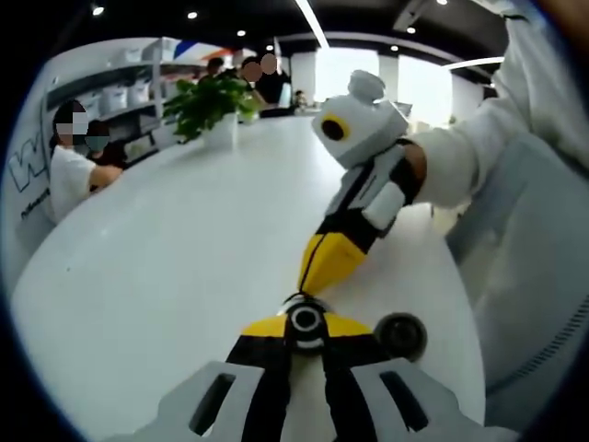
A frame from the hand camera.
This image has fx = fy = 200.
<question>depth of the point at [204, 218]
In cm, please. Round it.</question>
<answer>Around 26 centimetres</answer>
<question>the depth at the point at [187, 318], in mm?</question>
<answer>Around 135 millimetres</answer>
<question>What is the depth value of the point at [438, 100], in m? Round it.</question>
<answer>Around 3.17 metres</answer>
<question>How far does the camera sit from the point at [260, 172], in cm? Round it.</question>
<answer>Around 40 centimetres</answer>
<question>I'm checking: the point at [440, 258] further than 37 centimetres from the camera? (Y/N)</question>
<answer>N</answer>
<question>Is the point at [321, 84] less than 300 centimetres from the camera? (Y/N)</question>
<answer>N</answer>
